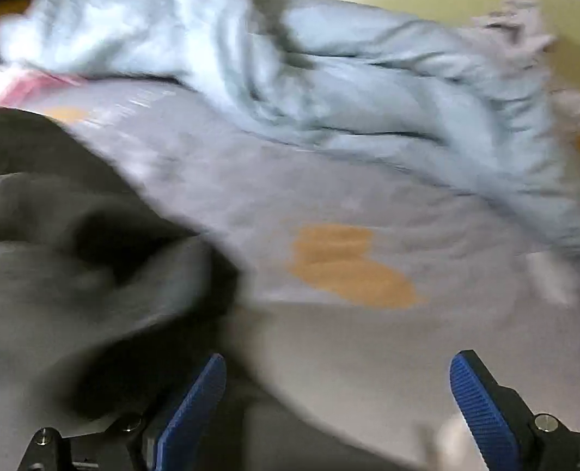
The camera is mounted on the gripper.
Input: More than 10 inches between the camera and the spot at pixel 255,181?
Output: Yes.
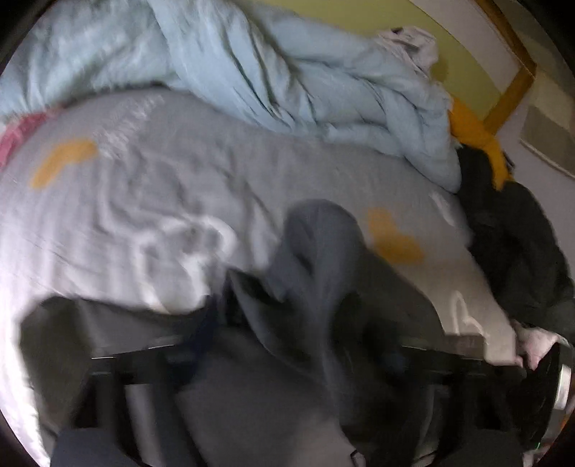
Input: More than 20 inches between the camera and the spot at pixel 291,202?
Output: No.
